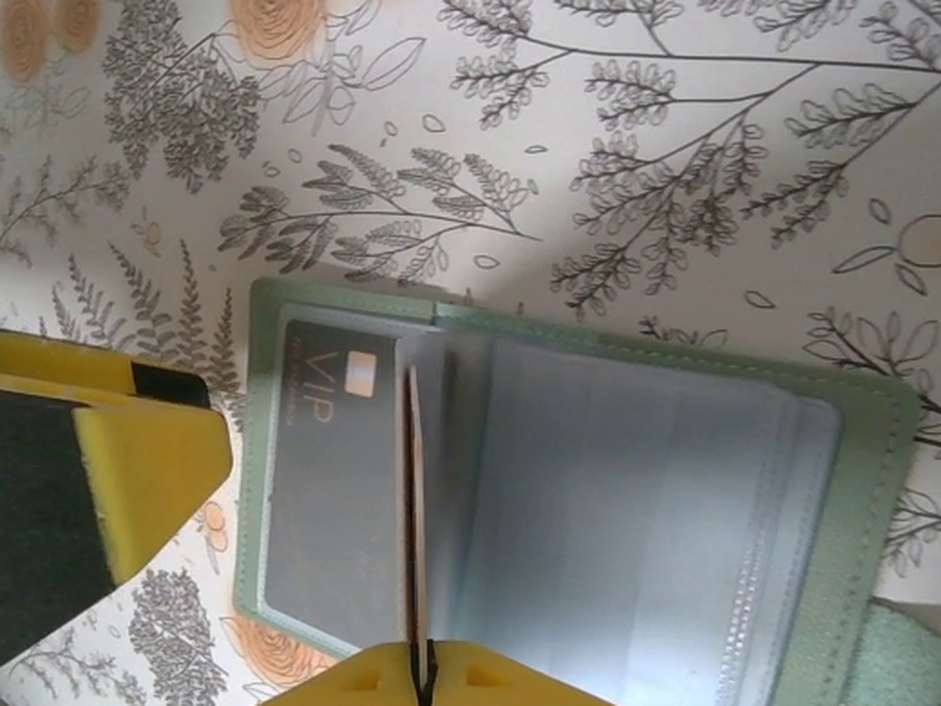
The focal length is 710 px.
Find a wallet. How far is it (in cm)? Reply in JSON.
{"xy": [655, 518], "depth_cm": 13.9}
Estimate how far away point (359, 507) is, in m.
0.187
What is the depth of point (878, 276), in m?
0.123
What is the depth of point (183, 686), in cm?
26.9
